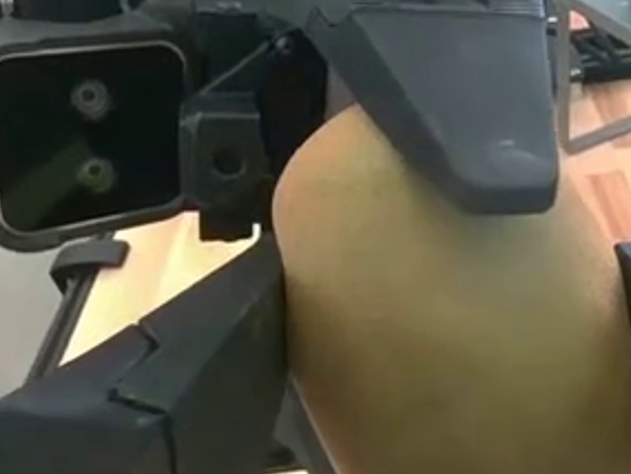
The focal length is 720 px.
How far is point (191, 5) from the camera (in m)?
0.16
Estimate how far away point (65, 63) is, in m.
0.15
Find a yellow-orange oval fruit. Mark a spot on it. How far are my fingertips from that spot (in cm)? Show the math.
Where the fingertips would meet: at (468, 266), depth ≈ 10.9 cm
Yellow-orange oval fruit: at (461, 353), depth ≈ 8.5 cm
Ahead = object depth - fingertip depth = 8.5 - 10.9 = -2.4 cm
Right of the fingertips ≈ -0.3 cm
Down from the fingertips ≈ 0.6 cm
Straight-line distance = sqrt(ahead^2 + right^2 + down^2) = sqrt((-2.4)^2 + (-0.3)^2 + 0.6^2) = 2.5 cm
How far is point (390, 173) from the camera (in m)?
0.09
